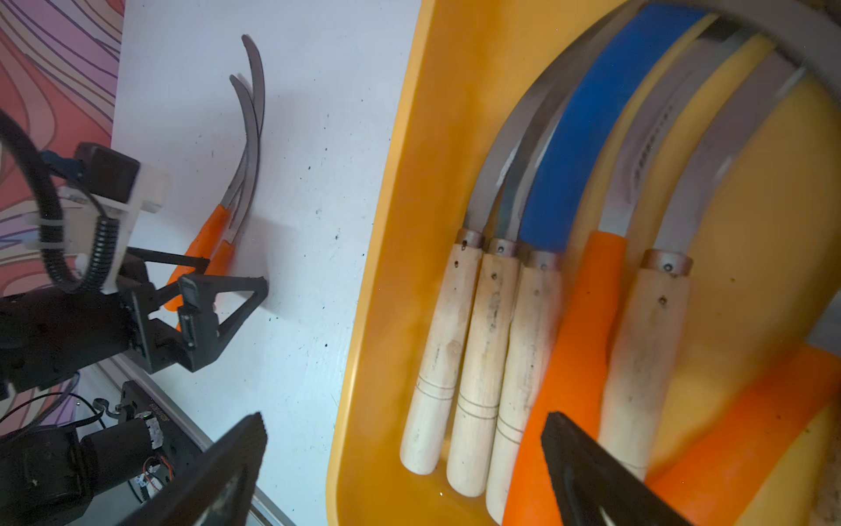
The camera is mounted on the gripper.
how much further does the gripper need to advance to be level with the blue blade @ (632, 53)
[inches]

I'd say 4.3 in.

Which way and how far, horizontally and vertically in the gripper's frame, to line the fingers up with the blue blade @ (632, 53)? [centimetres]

The alignment correction needed for the blue blade @ (632, 53) in the end effector's frame is 10.9 cm to the right and 10.9 cm up.

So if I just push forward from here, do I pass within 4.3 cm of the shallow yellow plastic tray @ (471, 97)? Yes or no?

no

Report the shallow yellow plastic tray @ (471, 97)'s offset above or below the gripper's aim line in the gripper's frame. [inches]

For the arm to point straight at the shallow yellow plastic tray @ (471, 97), its up/down shift in the gripper frame is 3.6 in up.

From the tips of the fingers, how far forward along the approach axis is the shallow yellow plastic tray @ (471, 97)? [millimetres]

The shallow yellow plastic tray @ (471, 97) is 132 mm ahead.

